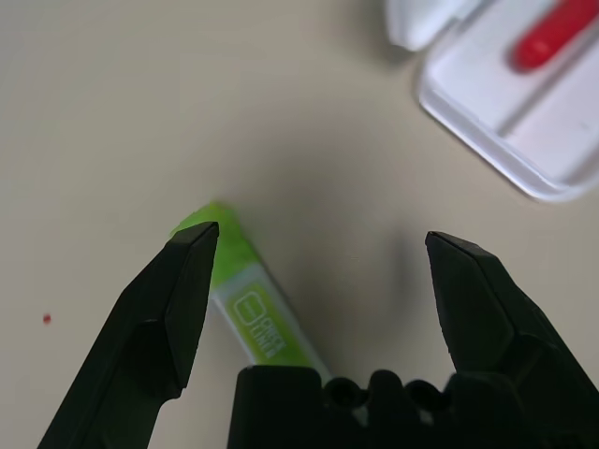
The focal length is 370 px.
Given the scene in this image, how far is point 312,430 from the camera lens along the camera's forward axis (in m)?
0.055

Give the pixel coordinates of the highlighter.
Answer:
[251, 300]

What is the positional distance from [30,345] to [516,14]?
271 millimetres

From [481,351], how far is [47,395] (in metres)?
0.189

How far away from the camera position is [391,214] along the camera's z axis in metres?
0.162

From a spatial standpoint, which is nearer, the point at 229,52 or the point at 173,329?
the point at 173,329

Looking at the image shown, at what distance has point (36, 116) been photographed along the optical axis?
19.5 centimetres

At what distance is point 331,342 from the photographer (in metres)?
0.160

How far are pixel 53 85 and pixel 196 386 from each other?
17.2 centimetres

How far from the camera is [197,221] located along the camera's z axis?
169mm

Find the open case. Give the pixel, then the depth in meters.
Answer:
[496, 130], 0.157 meters

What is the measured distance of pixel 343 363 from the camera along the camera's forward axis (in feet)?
0.517

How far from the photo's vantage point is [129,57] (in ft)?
0.623

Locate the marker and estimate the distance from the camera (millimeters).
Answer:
[551,36], 148 millimeters

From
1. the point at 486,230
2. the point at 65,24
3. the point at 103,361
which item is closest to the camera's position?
the point at 103,361

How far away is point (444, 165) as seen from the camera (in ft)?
0.527

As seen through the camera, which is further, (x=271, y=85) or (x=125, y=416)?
(x=271, y=85)

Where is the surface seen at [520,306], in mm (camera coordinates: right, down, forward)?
(49, 18, 81)

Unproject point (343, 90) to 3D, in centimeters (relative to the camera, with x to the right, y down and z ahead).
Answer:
(2.0, -6.3, 17.1)

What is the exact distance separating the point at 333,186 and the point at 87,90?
13.9cm
